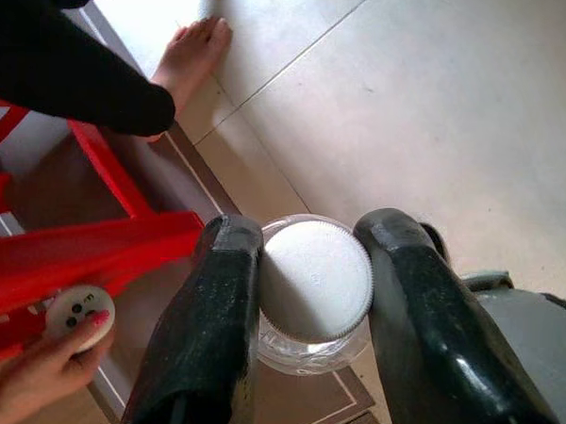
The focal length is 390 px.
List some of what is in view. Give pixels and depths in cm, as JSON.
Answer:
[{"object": "white ridged lid", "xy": [316, 280], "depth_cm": 8.3}, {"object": "red chair", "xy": [92, 251], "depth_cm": 43.1}, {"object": "small remote", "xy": [73, 317], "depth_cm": 40.6}]

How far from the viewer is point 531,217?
0.554m

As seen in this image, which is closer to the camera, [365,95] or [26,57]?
[26,57]

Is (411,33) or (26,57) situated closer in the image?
(26,57)

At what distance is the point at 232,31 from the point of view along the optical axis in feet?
2.082

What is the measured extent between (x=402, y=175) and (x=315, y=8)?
0.989 feet

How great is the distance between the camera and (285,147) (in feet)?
2.092

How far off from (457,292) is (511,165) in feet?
1.924

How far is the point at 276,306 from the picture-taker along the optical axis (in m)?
0.082

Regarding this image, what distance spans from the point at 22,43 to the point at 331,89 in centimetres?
42.6

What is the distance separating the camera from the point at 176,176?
2.117ft

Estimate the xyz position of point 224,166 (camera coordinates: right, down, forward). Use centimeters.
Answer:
(-10.5, -8.1, 66.6)

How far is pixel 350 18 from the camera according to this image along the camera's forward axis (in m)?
0.588

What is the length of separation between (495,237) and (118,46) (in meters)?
0.724

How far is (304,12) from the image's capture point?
60.4 centimetres

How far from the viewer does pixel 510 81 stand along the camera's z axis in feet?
1.779

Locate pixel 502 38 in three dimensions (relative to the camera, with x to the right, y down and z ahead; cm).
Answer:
(31.7, -25.2, 53.9)

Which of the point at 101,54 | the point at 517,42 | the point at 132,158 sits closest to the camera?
the point at 101,54
